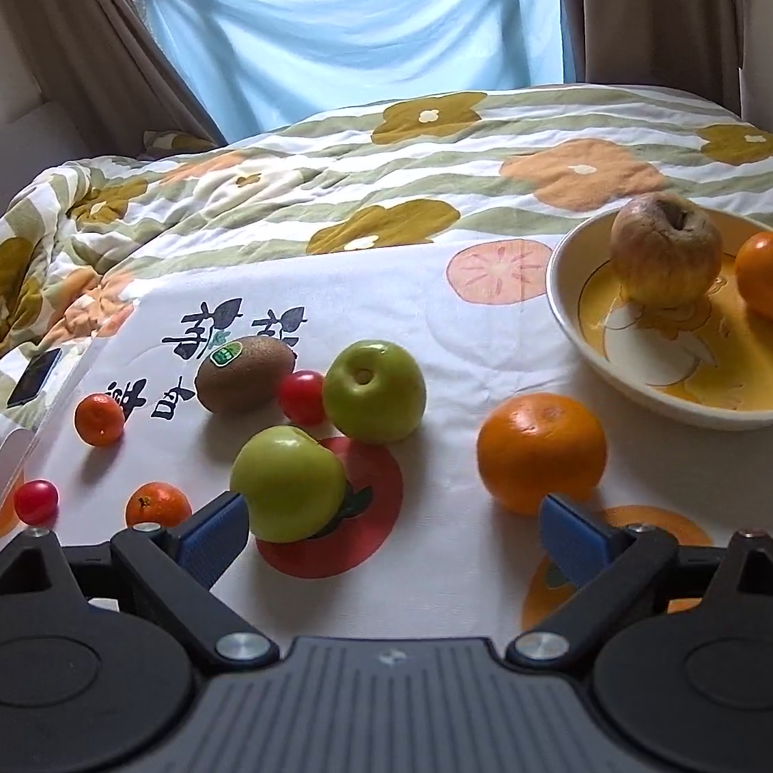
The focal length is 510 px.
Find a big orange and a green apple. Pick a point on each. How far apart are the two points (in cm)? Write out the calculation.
Big orange: at (540, 454), depth ≈ 19.8 cm
Green apple: at (288, 483), depth ≈ 21.4 cm
Offset in the image plane ≈ 10.5 cm
Depth offset = 21.4 − 19.8 = 1.6 cm
Total distance = √(offset in the image plane² + depth offset²) = √(10.5² + 1.6²) = 10.6 cm
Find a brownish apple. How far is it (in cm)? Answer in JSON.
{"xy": [666, 248], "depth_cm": 23.9}
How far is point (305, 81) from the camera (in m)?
1.42
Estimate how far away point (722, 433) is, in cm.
21.8
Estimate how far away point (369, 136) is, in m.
1.10
